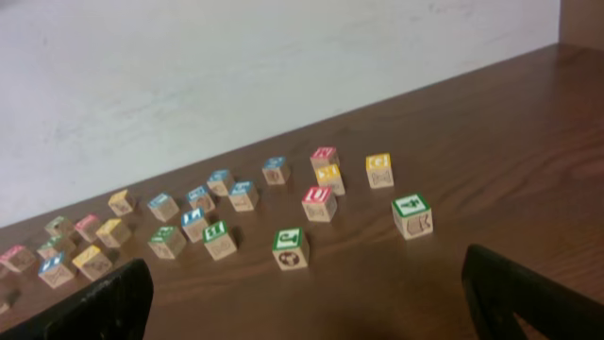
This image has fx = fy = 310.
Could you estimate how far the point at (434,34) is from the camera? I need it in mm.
568
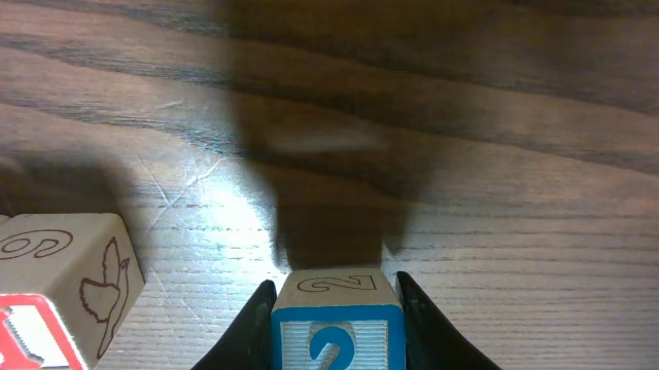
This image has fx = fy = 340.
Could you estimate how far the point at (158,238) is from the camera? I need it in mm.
99
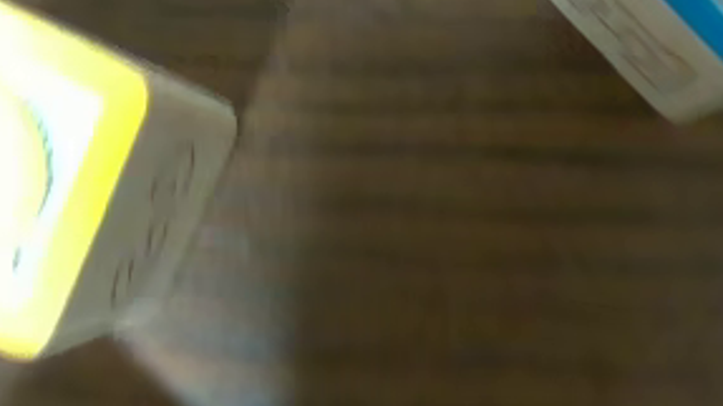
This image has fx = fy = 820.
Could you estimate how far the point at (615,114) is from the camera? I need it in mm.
104
